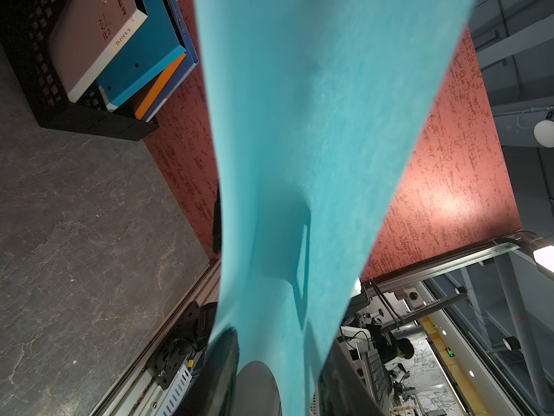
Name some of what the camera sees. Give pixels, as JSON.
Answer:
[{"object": "rectangular paper", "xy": [307, 144]}]

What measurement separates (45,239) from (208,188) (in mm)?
445

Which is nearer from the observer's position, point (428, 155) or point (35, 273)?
point (35, 273)

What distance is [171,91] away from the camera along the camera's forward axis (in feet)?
1.869

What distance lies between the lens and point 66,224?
447mm

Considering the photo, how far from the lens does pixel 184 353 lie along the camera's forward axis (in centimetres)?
54.5

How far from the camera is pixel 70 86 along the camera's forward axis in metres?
0.444

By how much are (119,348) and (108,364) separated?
0.029 m

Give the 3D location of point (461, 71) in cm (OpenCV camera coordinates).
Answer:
(48.3, -33.4, 60.8)

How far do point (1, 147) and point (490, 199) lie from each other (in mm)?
1138

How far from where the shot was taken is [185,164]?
2.605 feet

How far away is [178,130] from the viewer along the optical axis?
766mm

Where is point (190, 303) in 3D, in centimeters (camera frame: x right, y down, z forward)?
(-23.7, 24.7, 64.8)

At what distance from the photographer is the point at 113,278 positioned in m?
0.491

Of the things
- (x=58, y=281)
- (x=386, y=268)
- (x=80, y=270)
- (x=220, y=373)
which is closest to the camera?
(x=220, y=373)

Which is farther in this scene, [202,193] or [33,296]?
[202,193]

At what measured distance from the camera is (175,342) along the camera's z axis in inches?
21.27

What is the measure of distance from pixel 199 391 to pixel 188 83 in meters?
0.815
